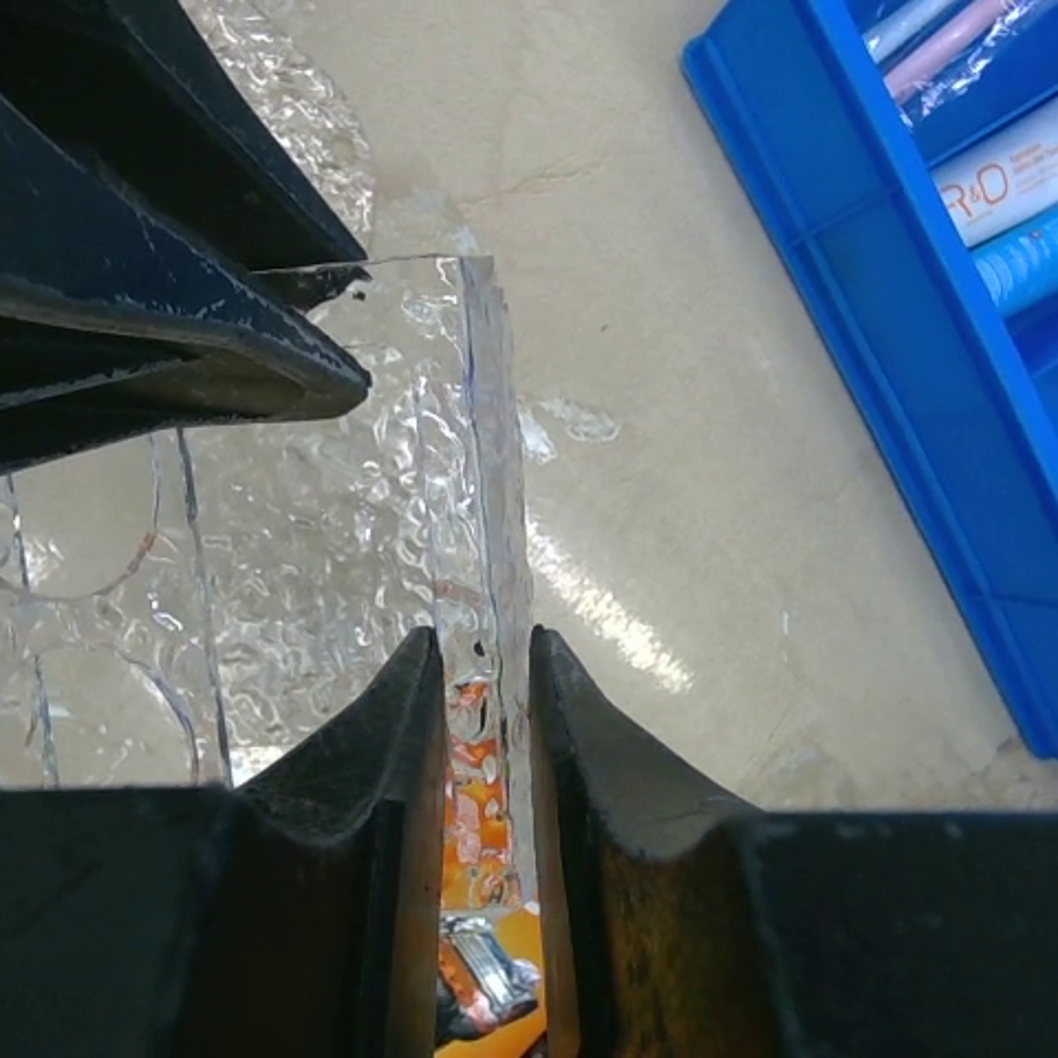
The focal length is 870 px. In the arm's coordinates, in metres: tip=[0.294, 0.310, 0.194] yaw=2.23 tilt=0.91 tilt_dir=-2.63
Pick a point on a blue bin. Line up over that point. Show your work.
Blue bin: pixel (1045, 501)
Spot straight below the gripper: (489, 646)
Offset right in the image ~ 0.205 m
Offset up in the image ~ 0.035 m
Image right, in the arm's axes = (cos(yaw), sin(yaw)) = (cos(2.23), sin(2.23)) = (-0.612, 0.790)
Image up, in the arm's axes = (-sin(yaw), cos(yaw)) = (-0.790, -0.612)
Move = offset right * image right + offset up * image up = 0.205 * (-0.612, 0.790) + 0.035 * (-0.790, -0.612) = (-0.153, 0.141) m
Target = tip + move = (0.294, 0.310) + (-0.153, 0.141) = (0.141, 0.451) m
Length of the move = sqrt((-0.153)**2 + 0.141**2) = 0.208 m
Lined up before moving (within 0.02 m)? 0.208 >= 0.02, so no
